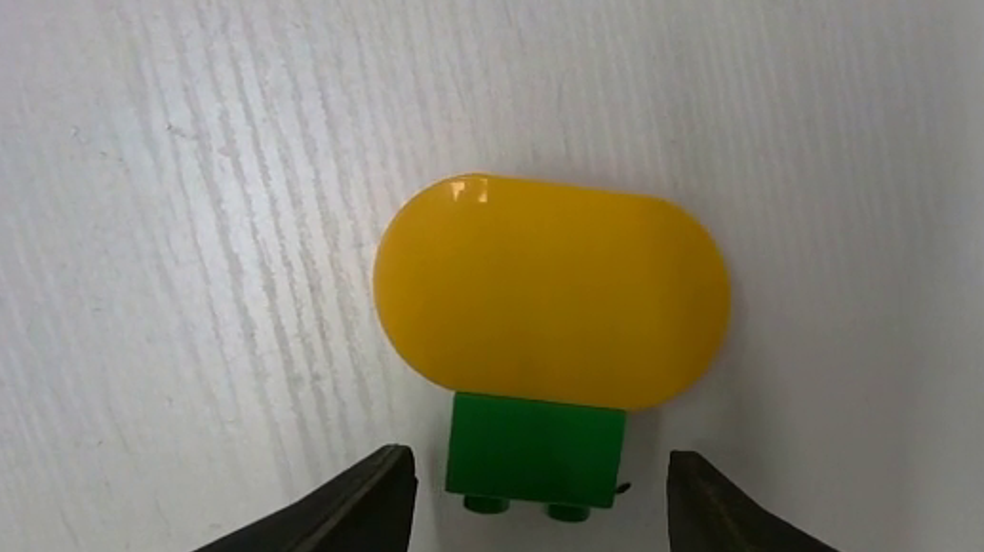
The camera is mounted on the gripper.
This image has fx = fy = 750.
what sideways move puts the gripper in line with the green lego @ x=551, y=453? right by 0.3 cm
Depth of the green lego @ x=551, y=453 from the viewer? 13.8 cm
